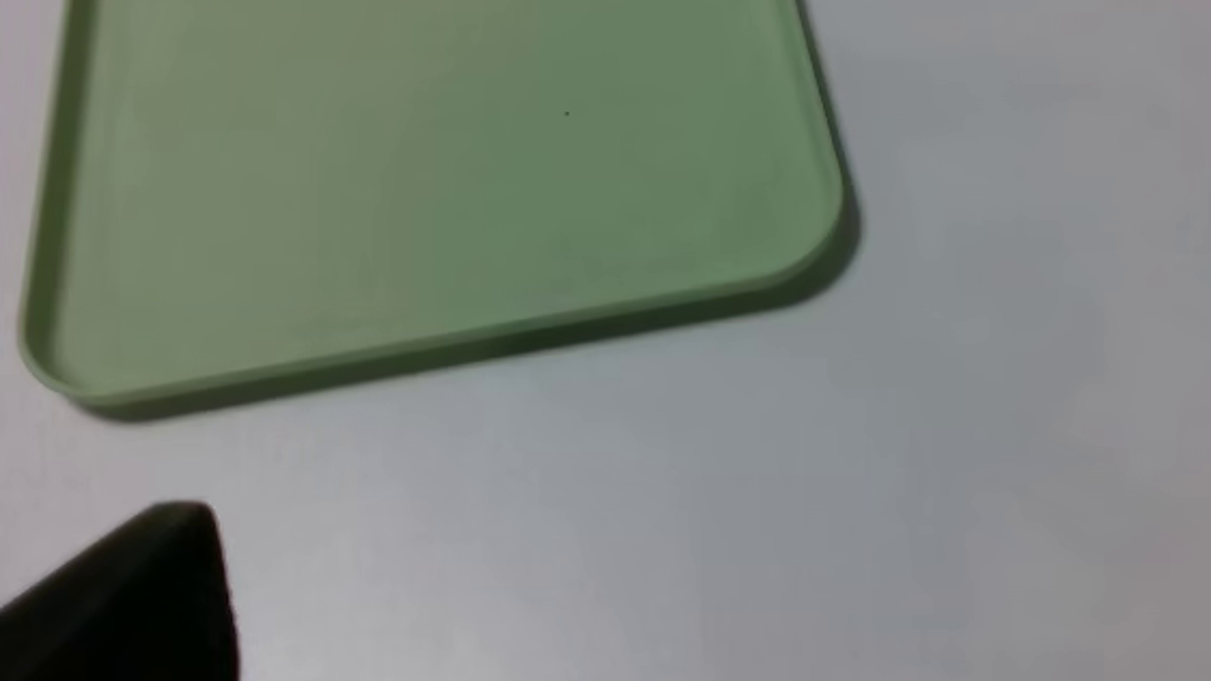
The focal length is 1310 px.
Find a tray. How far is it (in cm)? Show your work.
Pixel: (438, 65)
Endpoints: (59, 73), (813, 73)
Span in pixels = 813 - 59 = 754 px
Real span ≈ 24.8 cm
Depth = focal length · real span / span in pixels = 1310 · 24.8 / 754 = 43.1 cm
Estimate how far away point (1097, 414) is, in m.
0.361
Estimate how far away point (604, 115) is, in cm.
42.0
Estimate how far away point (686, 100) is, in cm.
42.2
